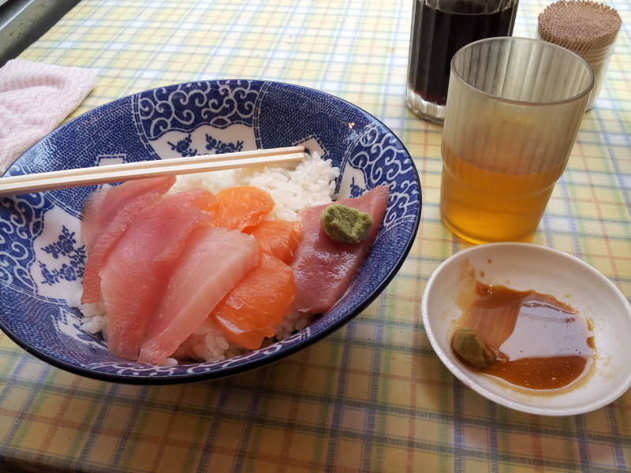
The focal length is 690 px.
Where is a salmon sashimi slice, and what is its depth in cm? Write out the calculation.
Pixel: (146, 266)
Opposite edges: (108, 347), (184, 192)
Span in pixels = √((184 - 108)² + (347 - 192)²) = 173 px
Physical span ≈ 7.6 cm
Distance = focal length × physical span / span in pixels = 690 × 7.6 / 173 = 30.3 cm
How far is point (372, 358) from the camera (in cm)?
31.4
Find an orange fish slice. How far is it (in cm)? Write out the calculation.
Pixel: (256, 303)
Opposite edges: (229, 339), (285, 264)
Span in pixels = √((285 - 229)² + (339 - 264)²) = 94 px
Physical span ≈ 3.9 cm
Distance = focal length × physical span / span in pixels = 690 × 3.9 / 94 = 28.6 cm
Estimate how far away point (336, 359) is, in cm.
31.4
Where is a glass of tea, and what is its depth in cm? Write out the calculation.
Pixel: (508, 135)
Opposite edges: (476, 242), (535, 40)
Span in pixels = √((535 - 476)² + (242 - 40)²) = 210 px
Physical span ≈ 10.2 cm
Distance = focal length × physical span / span in pixels = 690 × 10.2 / 210 = 33.5 cm
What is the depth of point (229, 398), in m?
0.301
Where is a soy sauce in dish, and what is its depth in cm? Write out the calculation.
Pixel: (529, 337)
Opposite edges: (466, 308), (591, 365)
Span in pixels = √((591 - 466)² + (365 - 308)²) = 137 px
Physical span ≈ 6.0 cm
Distance = focal length × physical span / span in pixels = 690 × 6.0 / 137 = 30.2 cm
